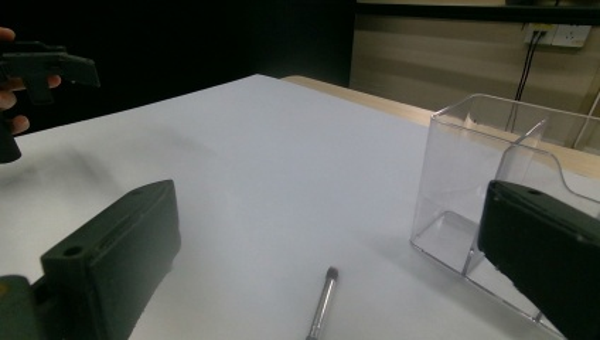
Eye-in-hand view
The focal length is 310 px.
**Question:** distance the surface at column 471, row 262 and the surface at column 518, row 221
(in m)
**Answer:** Around 0.137 m

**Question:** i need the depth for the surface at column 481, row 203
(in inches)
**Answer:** Around 6.7 in

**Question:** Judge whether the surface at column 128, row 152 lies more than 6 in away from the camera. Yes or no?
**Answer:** Yes

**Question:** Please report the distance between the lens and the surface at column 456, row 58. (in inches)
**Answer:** Around 52.8 in

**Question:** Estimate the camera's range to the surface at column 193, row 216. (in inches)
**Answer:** Around 10.5 in

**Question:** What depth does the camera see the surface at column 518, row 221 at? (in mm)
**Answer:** Around 72 mm

